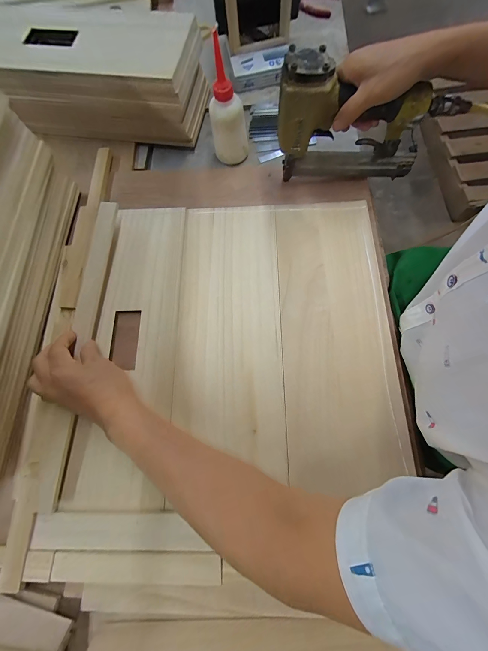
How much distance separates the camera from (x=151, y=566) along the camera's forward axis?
30.2cm

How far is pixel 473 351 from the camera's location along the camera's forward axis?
176mm

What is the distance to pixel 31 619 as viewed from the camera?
0.964ft

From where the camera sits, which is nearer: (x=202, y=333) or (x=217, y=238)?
(x=202, y=333)

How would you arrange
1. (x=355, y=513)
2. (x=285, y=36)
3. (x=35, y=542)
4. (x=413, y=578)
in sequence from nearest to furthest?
(x=413, y=578) < (x=355, y=513) < (x=35, y=542) < (x=285, y=36)

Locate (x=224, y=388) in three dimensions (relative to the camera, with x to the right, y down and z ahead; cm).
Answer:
(-2.7, 8.5, 35.1)

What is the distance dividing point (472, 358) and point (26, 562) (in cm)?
49.2

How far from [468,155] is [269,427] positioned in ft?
5.19

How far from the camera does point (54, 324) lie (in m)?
0.37

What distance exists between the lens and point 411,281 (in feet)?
1.33

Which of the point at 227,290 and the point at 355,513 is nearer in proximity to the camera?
the point at 355,513

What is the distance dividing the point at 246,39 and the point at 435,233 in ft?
3.56

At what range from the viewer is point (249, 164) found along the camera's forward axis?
1.502ft

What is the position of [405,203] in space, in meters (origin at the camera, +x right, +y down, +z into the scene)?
(0.771, -0.590, 1.153)

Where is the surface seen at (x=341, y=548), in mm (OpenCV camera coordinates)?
(62, 140, 167)

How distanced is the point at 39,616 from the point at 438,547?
40.9 cm

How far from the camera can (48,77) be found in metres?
0.38

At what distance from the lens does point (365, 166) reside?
0.40m

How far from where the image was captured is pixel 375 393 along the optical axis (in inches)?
13.18

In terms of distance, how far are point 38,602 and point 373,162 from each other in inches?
28.74

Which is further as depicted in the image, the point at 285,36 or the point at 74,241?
the point at 285,36

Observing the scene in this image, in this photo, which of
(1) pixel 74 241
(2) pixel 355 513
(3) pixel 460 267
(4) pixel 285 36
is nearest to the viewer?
(2) pixel 355 513

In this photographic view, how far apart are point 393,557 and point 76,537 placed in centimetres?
33.9
